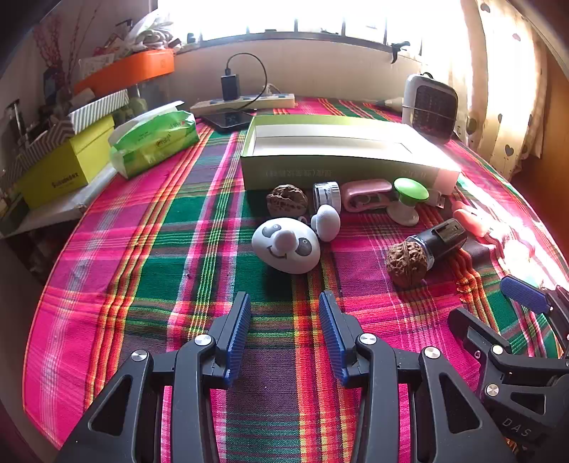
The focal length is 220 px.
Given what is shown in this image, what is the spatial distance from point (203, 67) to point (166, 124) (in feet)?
1.251

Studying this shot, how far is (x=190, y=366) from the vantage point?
6.1 centimetres

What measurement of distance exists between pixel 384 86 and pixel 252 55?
41.9 centimetres

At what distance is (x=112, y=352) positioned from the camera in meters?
0.098

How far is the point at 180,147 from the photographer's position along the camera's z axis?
0.278 meters

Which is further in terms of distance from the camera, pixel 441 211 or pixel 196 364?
pixel 441 211

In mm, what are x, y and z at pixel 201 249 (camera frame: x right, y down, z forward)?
(-63, 5, 158)

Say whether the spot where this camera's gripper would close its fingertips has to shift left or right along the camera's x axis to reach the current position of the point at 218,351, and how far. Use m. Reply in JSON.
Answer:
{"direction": "left", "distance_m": 0.025}

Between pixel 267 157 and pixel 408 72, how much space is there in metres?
0.696

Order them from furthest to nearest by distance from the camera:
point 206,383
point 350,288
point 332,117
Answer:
point 332,117 > point 350,288 > point 206,383

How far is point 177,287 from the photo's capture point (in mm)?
136

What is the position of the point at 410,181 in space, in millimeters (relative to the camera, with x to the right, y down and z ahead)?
(113, -55, 168)

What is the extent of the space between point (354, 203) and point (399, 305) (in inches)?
3.71

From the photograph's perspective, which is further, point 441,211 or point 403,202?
point 441,211

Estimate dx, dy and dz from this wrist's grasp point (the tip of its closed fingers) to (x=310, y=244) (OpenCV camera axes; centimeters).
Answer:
(1.7, -3.4, 0.7)

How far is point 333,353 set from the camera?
0.273ft

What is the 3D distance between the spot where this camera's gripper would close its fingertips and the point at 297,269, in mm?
20

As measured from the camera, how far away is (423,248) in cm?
12.7

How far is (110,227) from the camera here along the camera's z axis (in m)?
0.179

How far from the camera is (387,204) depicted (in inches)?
7.13

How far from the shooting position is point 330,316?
0.094 meters

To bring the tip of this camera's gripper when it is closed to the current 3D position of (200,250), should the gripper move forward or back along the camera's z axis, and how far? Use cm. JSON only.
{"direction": "forward", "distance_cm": 2.7}

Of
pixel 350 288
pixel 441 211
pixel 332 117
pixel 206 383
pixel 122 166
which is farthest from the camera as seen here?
pixel 332 117

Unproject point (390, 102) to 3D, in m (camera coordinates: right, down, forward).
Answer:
(0.299, -0.393, 0.473)

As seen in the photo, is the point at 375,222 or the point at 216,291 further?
the point at 375,222

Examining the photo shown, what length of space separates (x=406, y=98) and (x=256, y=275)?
1.357 feet

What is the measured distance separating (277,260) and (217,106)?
0.471 metres
